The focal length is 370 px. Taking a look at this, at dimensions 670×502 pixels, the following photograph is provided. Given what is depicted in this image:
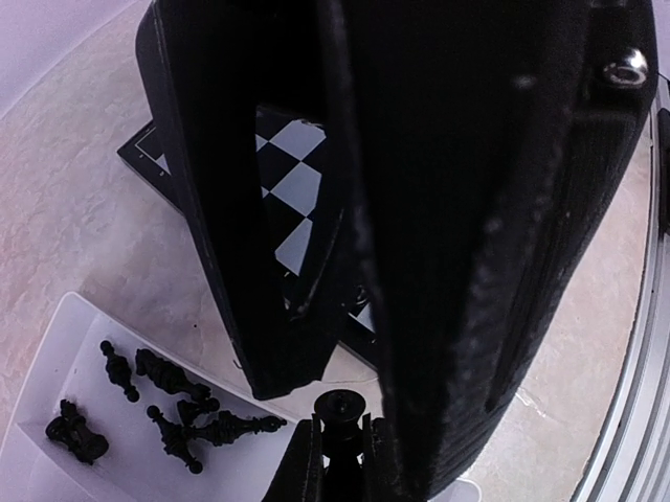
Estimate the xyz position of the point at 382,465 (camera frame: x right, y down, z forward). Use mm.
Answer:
(10, 44, 68)

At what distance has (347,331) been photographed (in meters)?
0.203

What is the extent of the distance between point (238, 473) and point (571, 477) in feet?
0.682

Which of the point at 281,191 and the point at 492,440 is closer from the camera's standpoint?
the point at 492,440

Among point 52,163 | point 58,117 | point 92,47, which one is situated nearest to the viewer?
point 52,163

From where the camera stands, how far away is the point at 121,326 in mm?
214

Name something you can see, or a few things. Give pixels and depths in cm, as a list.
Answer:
- white tray (62, 345): 19.4 cm
- board (299, 182): 24.2 cm

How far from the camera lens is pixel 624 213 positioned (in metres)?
0.251

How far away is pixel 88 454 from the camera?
17.2 cm

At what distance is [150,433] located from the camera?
18.8cm

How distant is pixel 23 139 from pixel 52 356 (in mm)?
284

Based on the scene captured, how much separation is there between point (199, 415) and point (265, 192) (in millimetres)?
147

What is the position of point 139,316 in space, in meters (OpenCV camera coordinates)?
(-0.132, 0.043, 0.222)

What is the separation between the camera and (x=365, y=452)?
73 mm

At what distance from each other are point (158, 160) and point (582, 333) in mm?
333

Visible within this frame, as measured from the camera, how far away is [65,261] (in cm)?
23.9

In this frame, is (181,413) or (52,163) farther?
(52,163)

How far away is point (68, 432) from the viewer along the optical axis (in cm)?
17.8
